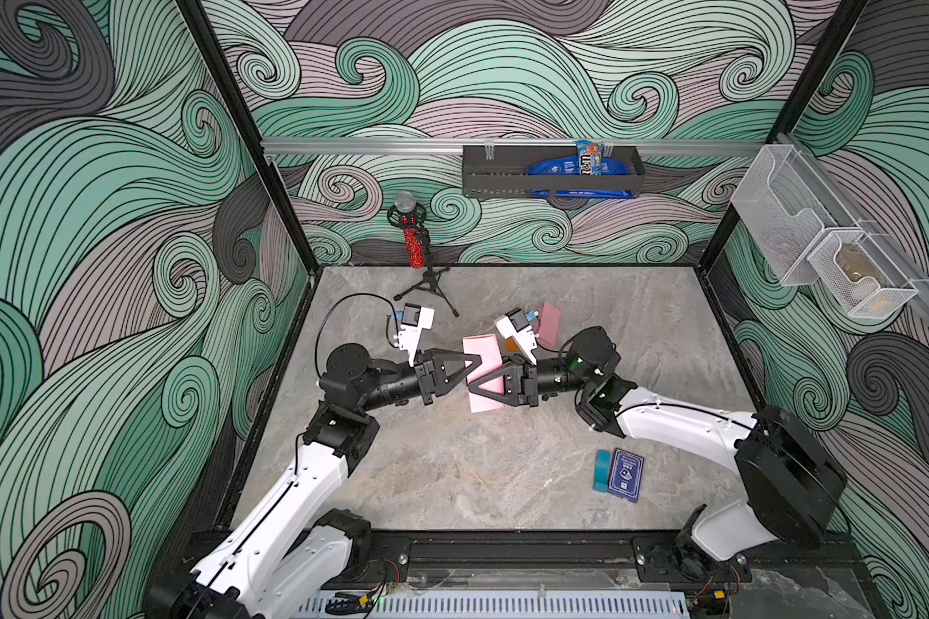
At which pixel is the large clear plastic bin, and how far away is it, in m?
(784, 209), 0.801 m
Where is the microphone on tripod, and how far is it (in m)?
(405, 212), 1.016 m
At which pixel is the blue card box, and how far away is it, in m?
(627, 468), 0.839 m
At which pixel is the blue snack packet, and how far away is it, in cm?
(589, 161), 91.7 cm
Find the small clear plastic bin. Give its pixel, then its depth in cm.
(858, 274), 67.1 cm
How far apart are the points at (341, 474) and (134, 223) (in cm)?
52.1
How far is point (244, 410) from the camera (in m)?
0.94
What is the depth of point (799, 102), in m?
0.87
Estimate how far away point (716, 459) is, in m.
0.50
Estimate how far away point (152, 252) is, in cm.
68.9
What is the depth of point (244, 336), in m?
0.94
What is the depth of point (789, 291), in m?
0.94
